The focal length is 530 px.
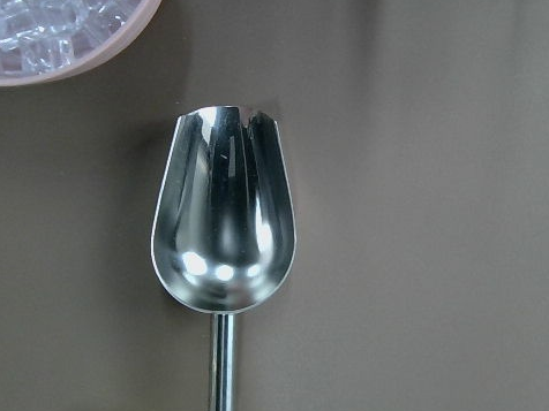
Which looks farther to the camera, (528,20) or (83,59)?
(528,20)

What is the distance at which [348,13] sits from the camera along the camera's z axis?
0.39 m

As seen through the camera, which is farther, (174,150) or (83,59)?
(174,150)

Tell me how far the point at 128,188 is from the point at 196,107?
7.9cm

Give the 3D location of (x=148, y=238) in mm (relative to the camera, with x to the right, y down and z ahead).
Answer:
(-94, 25, 408)

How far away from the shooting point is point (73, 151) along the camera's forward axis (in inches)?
15.92

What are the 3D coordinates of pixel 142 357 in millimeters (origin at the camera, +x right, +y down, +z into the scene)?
(-100, 116, 416)

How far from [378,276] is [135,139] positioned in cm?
21.0

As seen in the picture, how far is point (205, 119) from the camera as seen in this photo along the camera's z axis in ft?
1.26

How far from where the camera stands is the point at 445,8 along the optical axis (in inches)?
15.39

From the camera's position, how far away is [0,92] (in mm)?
400

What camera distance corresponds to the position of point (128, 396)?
1.371 feet

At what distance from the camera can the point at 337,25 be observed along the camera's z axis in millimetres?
394

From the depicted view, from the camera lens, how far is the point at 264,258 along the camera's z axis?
1.243 feet

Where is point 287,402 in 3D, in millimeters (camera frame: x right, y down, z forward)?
(10, 154, 416)

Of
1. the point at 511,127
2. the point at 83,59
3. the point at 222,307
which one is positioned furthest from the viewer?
the point at 511,127

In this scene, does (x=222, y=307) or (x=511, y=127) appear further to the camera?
(x=511, y=127)

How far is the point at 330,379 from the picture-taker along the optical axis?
16.30 inches

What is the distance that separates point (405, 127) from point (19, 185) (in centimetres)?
28.9

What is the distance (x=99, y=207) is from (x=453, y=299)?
0.913 feet

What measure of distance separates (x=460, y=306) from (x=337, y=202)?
0.417ft

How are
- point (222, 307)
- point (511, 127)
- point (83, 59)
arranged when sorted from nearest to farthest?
point (83, 59)
point (222, 307)
point (511, 127)

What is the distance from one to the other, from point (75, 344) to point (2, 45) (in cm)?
21.9
